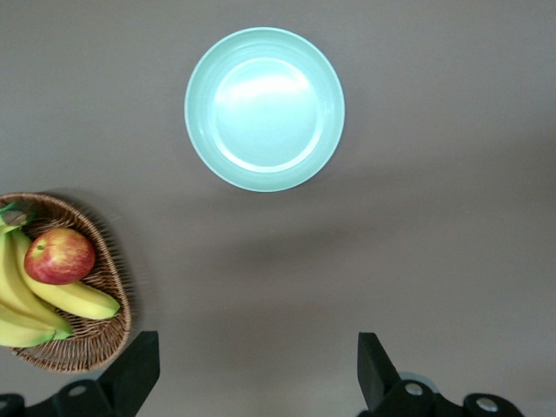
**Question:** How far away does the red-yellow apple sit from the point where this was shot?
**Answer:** approximately 41.6 cm

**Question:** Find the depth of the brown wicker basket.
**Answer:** approximately 51.7 cm

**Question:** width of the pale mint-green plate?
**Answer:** approximately 19.9 cm

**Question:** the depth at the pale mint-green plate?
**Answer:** approximately 43.6 cm

